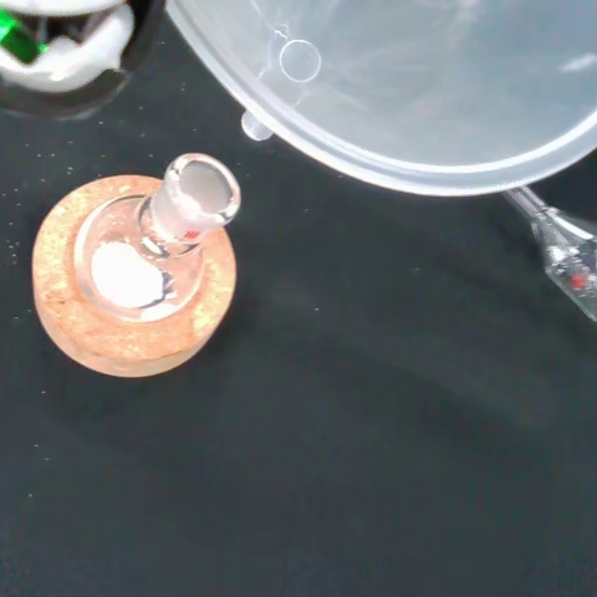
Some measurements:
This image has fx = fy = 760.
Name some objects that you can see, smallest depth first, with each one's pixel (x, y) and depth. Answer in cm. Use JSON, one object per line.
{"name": "round cork ring", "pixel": [101, 342], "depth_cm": 28.3}
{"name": "white powder", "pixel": [120, 274], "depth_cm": 28.3}
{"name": "clear glass flask", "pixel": [138, 258], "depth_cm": 28.4}

